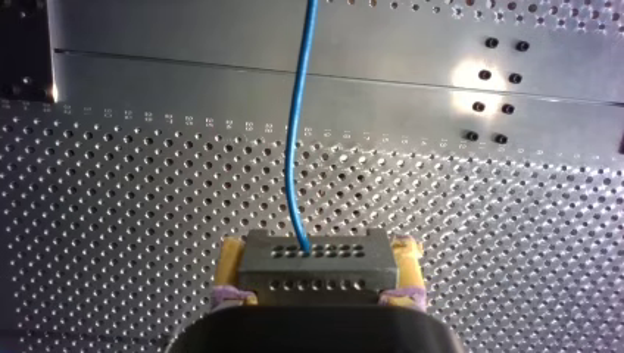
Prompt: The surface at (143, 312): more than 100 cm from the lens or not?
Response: no

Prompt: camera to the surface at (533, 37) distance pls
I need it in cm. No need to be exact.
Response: 43

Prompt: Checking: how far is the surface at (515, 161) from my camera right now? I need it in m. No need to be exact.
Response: 0.47

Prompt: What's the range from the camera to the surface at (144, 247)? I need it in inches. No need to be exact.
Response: 19

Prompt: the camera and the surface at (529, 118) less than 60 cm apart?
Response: yes

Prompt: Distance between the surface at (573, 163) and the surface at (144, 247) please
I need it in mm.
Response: 472

